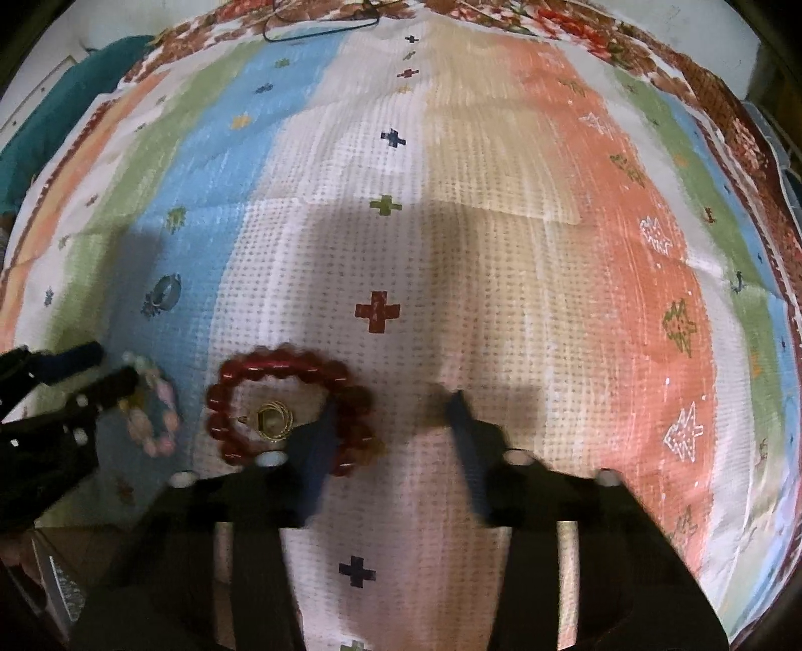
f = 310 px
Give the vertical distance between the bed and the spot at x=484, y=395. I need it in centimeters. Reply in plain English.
Its height is 0.0 cm.
